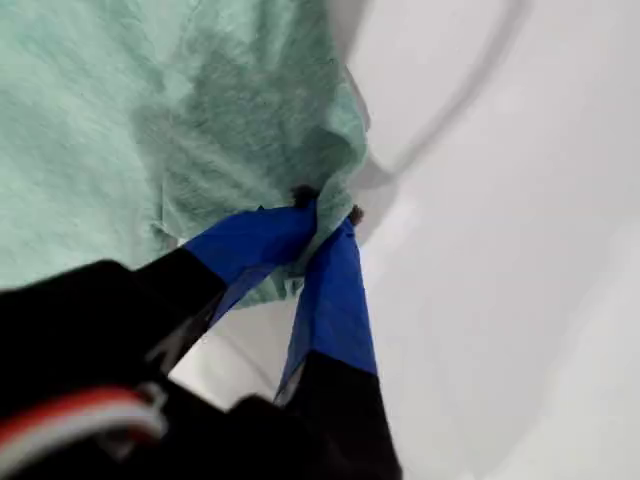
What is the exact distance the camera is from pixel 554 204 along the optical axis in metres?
0.19

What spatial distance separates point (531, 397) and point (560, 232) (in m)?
0.09

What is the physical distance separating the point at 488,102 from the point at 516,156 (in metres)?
0.02

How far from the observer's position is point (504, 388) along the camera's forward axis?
240 mm

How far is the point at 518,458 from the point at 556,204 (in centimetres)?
15.0

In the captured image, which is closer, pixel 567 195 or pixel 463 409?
pixel 567 195

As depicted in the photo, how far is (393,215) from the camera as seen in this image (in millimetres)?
205

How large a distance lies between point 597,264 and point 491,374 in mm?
74

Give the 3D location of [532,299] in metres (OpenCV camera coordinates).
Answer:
(0.092, 0.025, 0.210)

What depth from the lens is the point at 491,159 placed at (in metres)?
0.18

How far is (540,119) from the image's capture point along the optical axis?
0.17 meters

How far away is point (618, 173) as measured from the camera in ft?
0.58

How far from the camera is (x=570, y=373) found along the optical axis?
226 mm

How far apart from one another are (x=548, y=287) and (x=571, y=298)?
0.01 metres

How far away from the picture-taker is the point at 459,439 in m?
0.27

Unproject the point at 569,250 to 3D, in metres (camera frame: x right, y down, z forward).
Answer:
(0.100, 0.004, 0.195)

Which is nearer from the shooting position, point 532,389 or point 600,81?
point 600,81

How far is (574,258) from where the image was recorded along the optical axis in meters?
0.20

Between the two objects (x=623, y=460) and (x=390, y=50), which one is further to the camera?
(x=623, y=460)

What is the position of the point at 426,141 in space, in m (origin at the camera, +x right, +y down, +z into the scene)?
(0.041, -0.037, 0.185)

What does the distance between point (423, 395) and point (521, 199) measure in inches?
4.69
